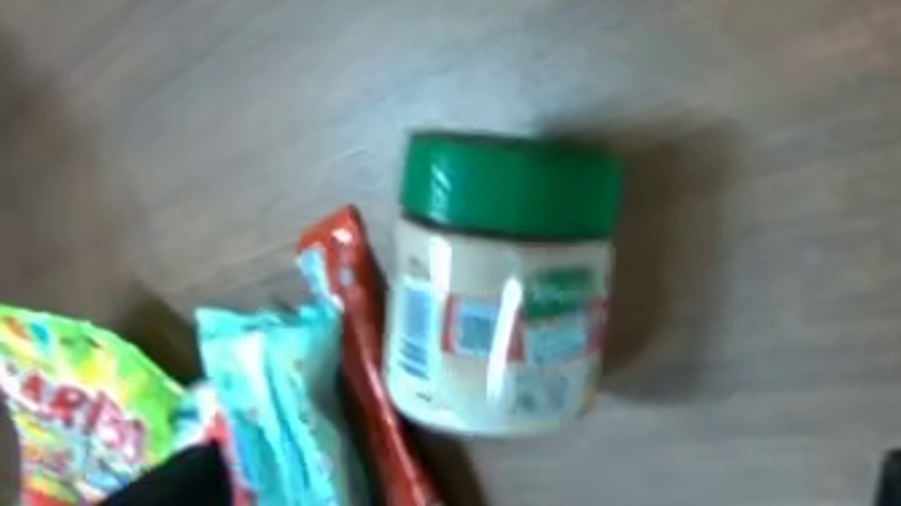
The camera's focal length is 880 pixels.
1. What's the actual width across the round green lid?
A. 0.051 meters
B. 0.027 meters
B
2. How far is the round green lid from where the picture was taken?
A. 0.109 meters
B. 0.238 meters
B
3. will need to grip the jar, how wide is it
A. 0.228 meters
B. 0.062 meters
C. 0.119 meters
B
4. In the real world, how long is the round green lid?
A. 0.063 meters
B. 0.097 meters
A
